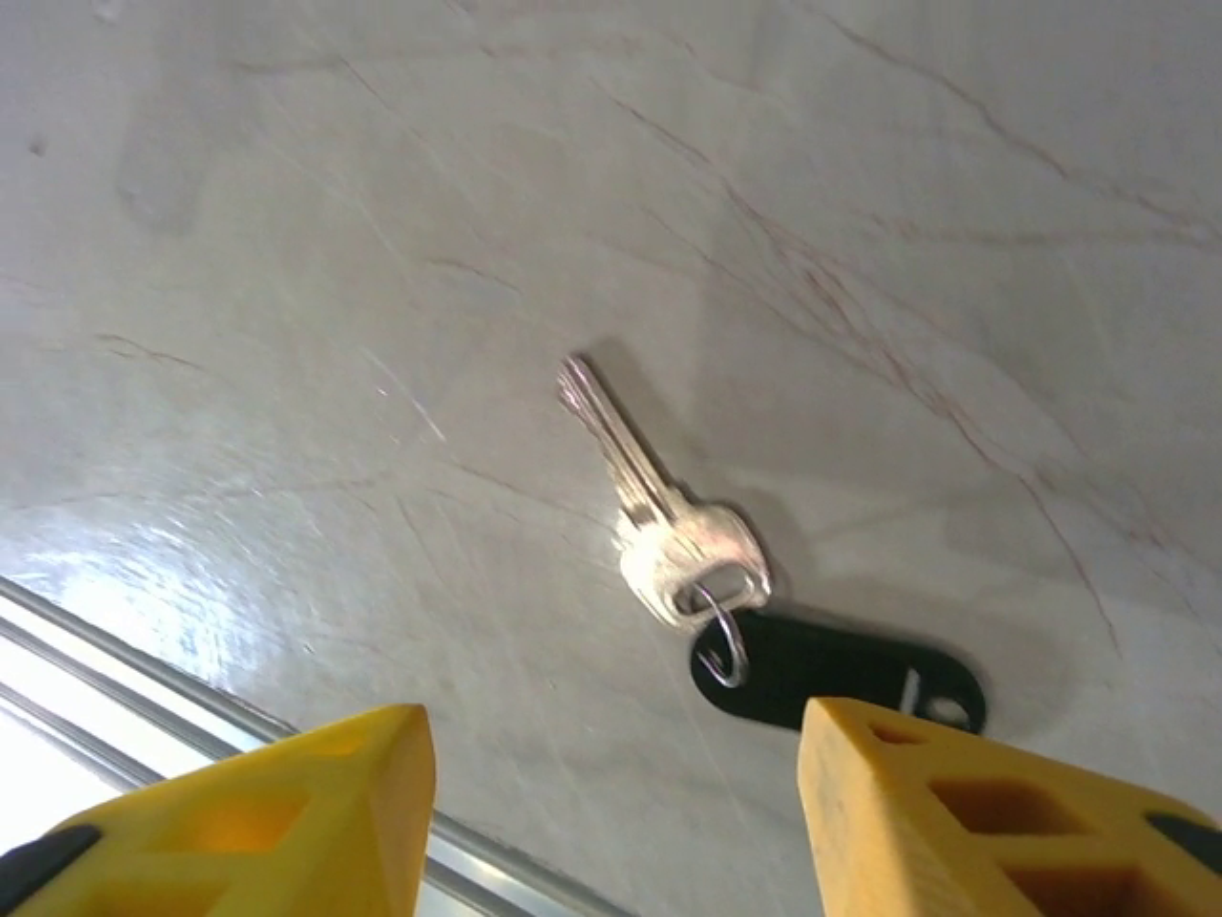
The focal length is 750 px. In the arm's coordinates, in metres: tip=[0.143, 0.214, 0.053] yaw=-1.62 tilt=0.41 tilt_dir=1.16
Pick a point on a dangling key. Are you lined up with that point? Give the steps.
Dangling key: pixel (676, 539)
Where the gripper would land: (706, 587)
Error right in the image ≈ -0.005 m
Error up in the image ≈ 0.008 m
Image right, in the arm's axes = (cos(yaw), sin(yaw)) = (cos(-1.62), sin(-1.62)) = (-0.049, -0.999)
Image up, in the arm's axes = (-sin(yaw), cos(yaw)) = (0.999, -0.049)
Move = error right × image right + error up × image up = -0.005 × (-0.049, -0.999) + 0.008 × (0.999, -0.049) = (0.008, 0.005) m
Target = tip + move = (0.143, 0.214) + (0.008, 0.005) = (0.151, 0.219) m
Length of the move = √(0.008² + 0.005²) = 0.009 m
Lined up (within 0.02 m)? 0.009 < 0.02, so yes
